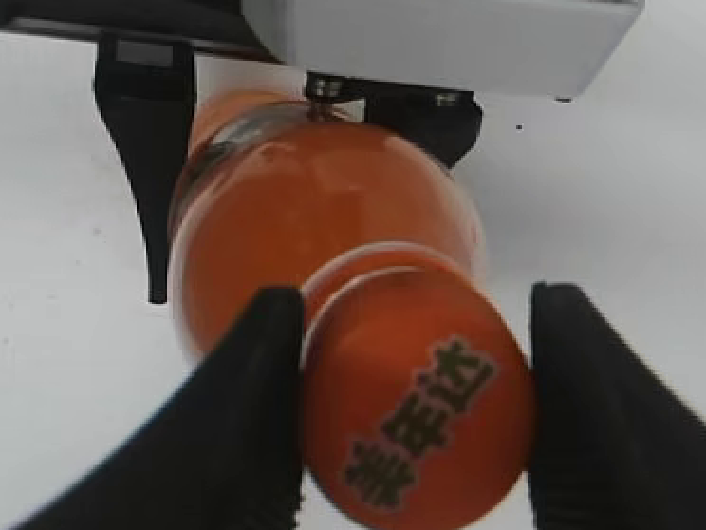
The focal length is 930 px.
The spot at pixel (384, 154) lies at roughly 172mm from the camera.
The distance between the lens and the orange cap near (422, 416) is 108mm.
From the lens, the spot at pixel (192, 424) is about 89mm away.
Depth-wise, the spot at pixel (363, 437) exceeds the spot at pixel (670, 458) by 28mm.
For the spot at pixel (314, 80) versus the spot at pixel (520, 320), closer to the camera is the spot at pixel (314, 80).
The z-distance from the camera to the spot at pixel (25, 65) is 322mm.
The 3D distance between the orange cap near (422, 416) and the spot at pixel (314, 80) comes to 127mm.
